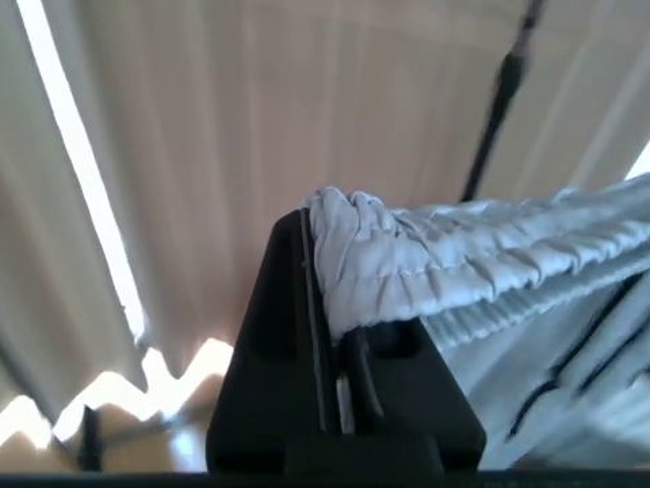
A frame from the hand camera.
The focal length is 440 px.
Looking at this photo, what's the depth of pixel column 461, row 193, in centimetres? Around 105.8 cm.
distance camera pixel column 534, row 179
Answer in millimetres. Depth: 1148 mm.
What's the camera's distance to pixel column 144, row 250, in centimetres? I'd say 82.4 cm.
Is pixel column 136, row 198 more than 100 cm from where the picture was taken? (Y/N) N
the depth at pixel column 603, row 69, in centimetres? Approximately 99.1 cm.
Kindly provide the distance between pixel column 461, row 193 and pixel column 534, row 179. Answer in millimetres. The distance is about 227 mm.
